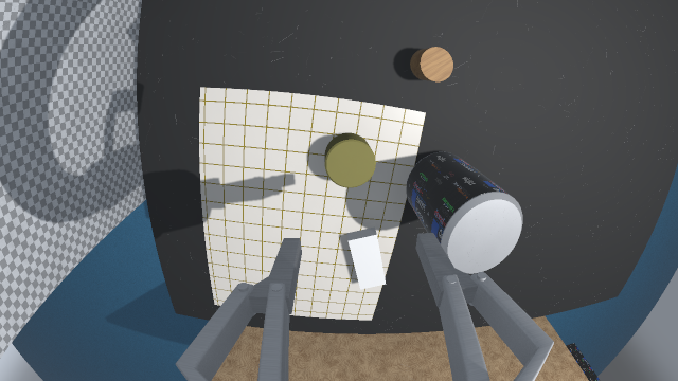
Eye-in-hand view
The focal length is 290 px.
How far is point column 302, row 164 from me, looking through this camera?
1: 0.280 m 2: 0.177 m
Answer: 1
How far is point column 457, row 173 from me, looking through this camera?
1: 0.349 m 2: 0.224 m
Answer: 2
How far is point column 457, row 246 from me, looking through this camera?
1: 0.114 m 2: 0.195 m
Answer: 2
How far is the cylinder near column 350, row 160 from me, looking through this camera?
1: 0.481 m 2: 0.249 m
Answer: 2
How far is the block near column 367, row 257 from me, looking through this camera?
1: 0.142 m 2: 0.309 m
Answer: 2
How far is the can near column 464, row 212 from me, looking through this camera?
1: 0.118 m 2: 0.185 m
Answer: 2
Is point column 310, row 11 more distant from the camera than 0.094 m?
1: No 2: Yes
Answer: 2
